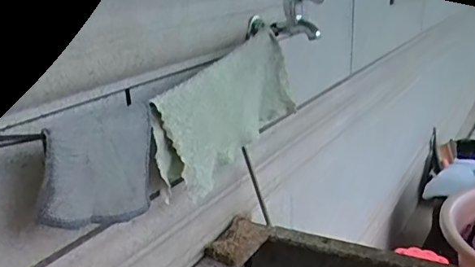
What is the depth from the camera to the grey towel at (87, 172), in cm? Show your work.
Edge pixels: (101, 108), (101, 224)
Actual size across the view ≈ 11.3 cm
Size in the image = 224 − 108 = 116 px
Focal length ≈ 510 px
Depth = focal length × actual size / size in the image = 510 × 11.3 / 116 = 49.7 cm
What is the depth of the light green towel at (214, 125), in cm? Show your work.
Edge pixels: (155, 159), (288, 77)
Actual size across the view ≈ 20.9 cm
Size in the image = √((288 − 155)² + (159 − 77)²) = 156 px
Depth = focal length × actual size / size in the image = 510 × 20.9 / 156 = 68.3 cm
